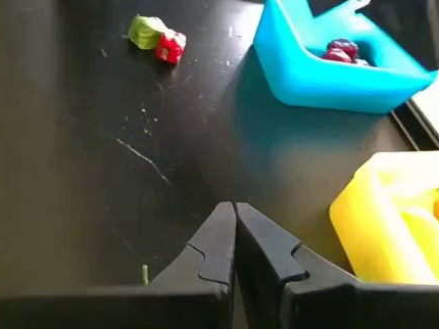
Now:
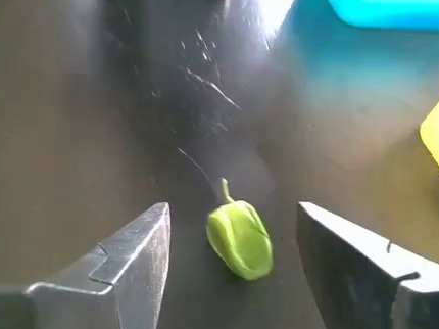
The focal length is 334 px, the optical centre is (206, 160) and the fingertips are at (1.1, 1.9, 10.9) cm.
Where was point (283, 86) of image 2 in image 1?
[215, 161]
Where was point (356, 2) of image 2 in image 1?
[288, 86]
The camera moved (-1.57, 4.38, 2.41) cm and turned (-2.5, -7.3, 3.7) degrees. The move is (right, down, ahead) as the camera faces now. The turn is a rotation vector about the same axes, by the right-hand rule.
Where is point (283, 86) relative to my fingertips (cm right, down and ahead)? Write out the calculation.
Match in image 1: (215, 161)
Lens distortion: small
With the camera's turn undone = (215, 161) rotated by (2.5, 7.3, -3.7) degrees = (258, 144)
Disparity in y = 144 - 86 = 58 px
Pixels from centre = 144 - 160 = -16 px
Depth = (focal length * move down - pixels from centre * move ahead) / disparity = (334 * 4.38 - (-16) * 2.41) / 58 = (1462.92 - (-38.56)) / 58 = 1501.48 / 58 = 25.9 cm
Right of the camera = (x - centre x) * depth / focal length = (283 - 206) * 25.9 / 334 = 6.0 cm
Down from the camera = (y - centre y) * depth / focal length = (86 - 160) * 25.9 / 334 = -5.7 cm
From the fingertips = (right, down, depth) - fingertips = (6.0, -5.7, 25.9) - (1.1, 1.9, 10.9) = (4.9, -7.6, 15.0) cm
Between the fingers? no
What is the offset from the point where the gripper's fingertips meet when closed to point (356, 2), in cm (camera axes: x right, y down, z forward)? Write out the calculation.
Match in image 1: (288, 86)
Lens distortion: small
With the camera's turn undone = (288, 86) rotated by (2.5, 7.3, -3.7) degrees = (330, 60)
Disparity in y = 60 - 2 = 58 px
Pixels from centre = 60 - 160 = -100 px
Depth = (focal length * move down - pixels from centre * move ahead) / disparity = (334 * 4.38 - (-100) * 2.41) / 58 = (1462.92 - (-241)) / 58 = 1703.92 / 58 = 29.4 cm
Right of the camera: about 13.3 cm
Down from the camera: about -14.0 cm
From the fingertips = (right, down, depth) - fingertips = (13.3, -14.0, 29.4) - (1.1, 1.9, 10.9) = (12.2, -15.9, 18.5) cm
Between the fingers? no
